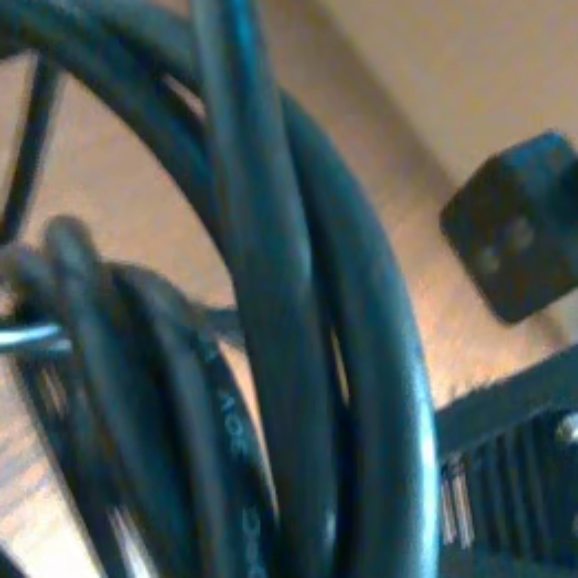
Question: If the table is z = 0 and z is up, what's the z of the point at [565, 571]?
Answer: 191 mm.

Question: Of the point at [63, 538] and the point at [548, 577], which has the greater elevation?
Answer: The point at [548, 577].

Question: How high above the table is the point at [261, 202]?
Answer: 226 mm.

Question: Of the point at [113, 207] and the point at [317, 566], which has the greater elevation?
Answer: The point at [317, 566].

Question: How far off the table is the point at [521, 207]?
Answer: 208 mm.

